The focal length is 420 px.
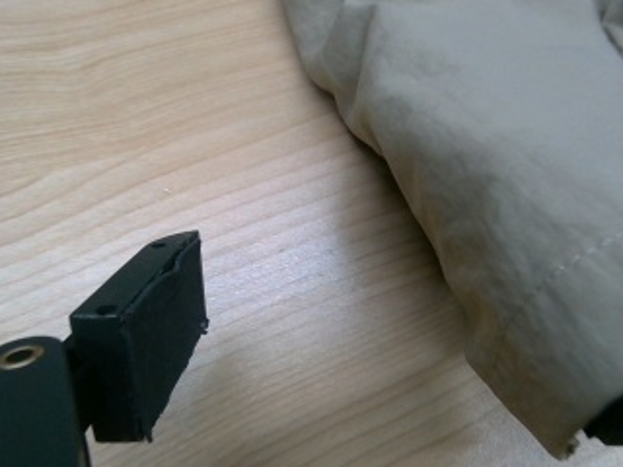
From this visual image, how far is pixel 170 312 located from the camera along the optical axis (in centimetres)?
7.5

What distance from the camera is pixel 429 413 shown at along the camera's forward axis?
0.369ft

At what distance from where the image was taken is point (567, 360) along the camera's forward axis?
0.226 ft

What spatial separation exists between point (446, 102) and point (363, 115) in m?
0.03

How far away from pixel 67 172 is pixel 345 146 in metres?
0.10

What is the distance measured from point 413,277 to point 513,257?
5.3 cm

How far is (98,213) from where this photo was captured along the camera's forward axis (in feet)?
0.44

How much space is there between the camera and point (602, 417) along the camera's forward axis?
68 mm

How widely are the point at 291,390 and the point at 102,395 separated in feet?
0.19

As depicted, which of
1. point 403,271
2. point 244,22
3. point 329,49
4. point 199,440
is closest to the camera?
point 199,440

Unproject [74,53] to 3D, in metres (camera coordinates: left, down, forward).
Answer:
(0.095, -0.072, 0.169)

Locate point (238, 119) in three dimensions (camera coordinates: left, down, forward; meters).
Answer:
(0.027, -0.043, 0.158)

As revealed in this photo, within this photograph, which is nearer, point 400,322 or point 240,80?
point 400,322

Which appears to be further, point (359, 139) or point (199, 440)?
point (359, 139)

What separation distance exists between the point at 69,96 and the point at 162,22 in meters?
0.05

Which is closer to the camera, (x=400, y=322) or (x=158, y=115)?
(x=400, y=322)

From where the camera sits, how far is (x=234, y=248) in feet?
0.43

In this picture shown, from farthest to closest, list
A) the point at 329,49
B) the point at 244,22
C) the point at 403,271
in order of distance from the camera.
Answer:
the point at 244,22 → the point at 329,49 → the point at 403,271

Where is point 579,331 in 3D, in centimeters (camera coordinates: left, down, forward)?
(-4.4, 1.6, 6.9)

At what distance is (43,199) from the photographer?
0.14 metres

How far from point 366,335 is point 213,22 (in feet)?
0.49

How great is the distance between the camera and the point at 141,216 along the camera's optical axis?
0.14 m

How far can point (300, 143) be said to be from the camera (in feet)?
0.51
